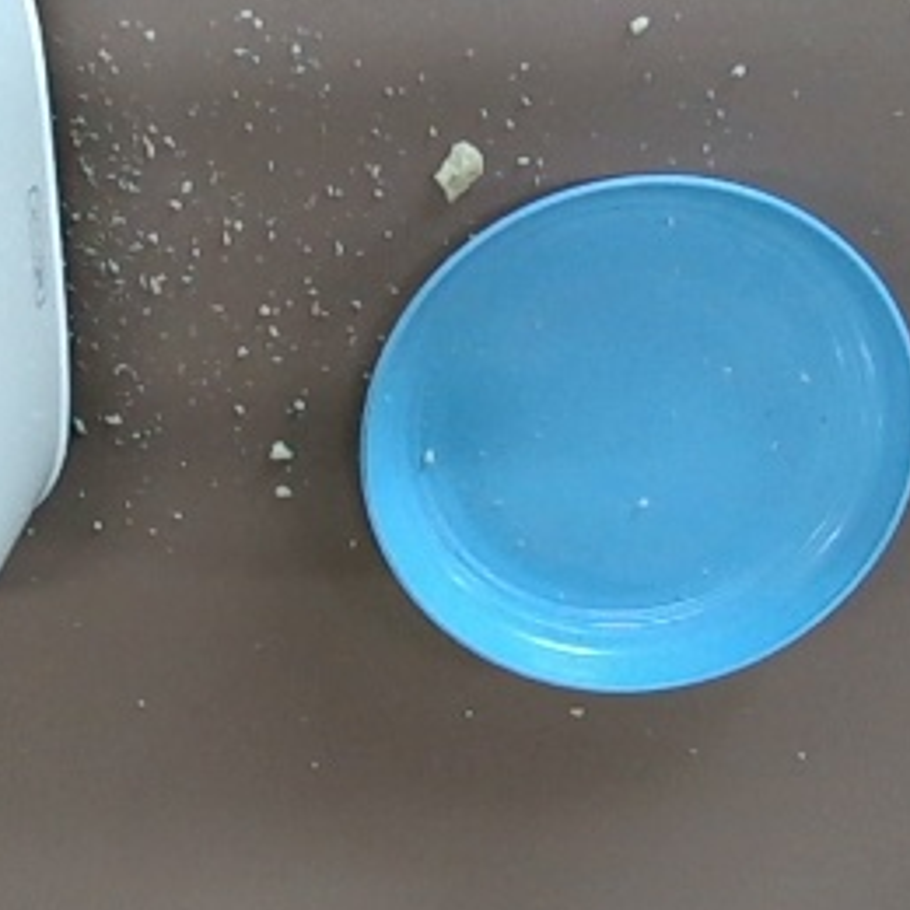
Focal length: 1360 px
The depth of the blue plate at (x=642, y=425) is 49cm.
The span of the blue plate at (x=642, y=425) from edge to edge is 20cm.
